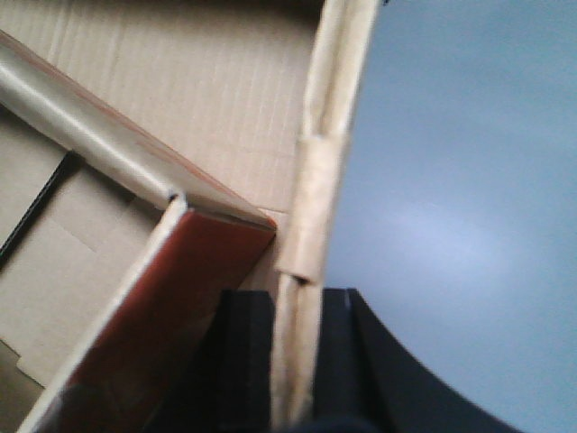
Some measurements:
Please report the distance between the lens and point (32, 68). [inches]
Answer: around 5.8 inches
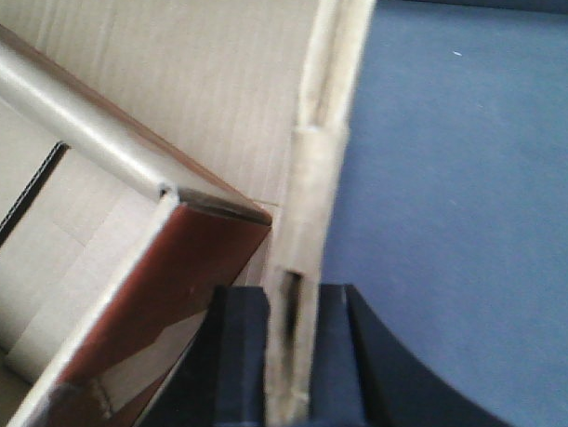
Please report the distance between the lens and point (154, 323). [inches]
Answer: around 6.0 inches
